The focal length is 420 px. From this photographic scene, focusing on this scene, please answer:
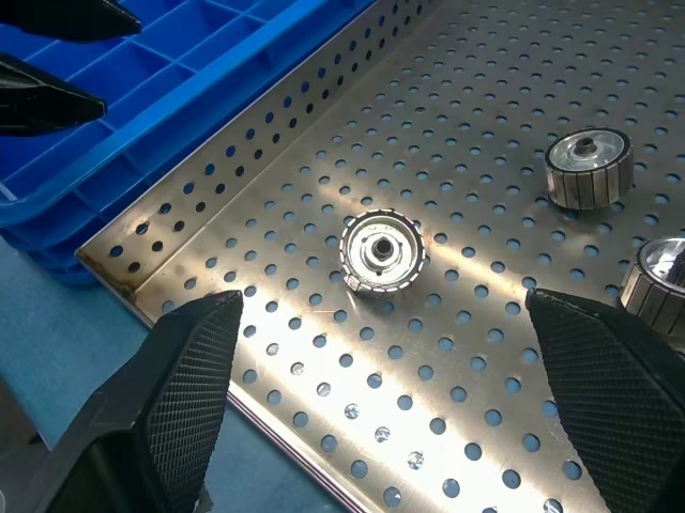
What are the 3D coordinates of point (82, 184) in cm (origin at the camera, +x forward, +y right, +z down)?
(19.7, -11.9, -3.4)

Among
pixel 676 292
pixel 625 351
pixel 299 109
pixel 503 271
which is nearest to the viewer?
pixel 625 351

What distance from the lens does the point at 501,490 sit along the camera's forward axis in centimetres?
16.4

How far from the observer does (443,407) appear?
18.3cm

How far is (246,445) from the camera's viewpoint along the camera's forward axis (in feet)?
0.61

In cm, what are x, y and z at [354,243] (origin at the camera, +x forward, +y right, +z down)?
(21.0, 0.9, -0.6)

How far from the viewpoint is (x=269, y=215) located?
0.820ft

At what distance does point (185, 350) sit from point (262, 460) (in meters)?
0.13

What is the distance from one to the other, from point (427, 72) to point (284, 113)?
116 mm

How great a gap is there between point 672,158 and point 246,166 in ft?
0.80

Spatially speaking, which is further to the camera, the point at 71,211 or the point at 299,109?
the point at 299,109

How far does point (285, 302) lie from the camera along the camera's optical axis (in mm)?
218

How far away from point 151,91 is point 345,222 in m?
0.15

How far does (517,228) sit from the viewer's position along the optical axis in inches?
8.89

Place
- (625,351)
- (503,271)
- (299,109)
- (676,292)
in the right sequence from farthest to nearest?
(299,109) > (503,271) > (676,292) > (625,351)

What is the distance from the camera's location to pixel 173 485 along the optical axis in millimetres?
64

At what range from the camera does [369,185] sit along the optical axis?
0.25 meters

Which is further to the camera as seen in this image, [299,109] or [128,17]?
[299,109]

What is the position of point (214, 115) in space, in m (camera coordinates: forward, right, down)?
(0.236, -0.068, -0.078)

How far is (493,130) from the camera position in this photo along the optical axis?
268mm

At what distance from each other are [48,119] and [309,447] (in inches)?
6.62

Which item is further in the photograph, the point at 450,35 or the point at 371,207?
the point at 450,35

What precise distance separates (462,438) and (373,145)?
17.8cm
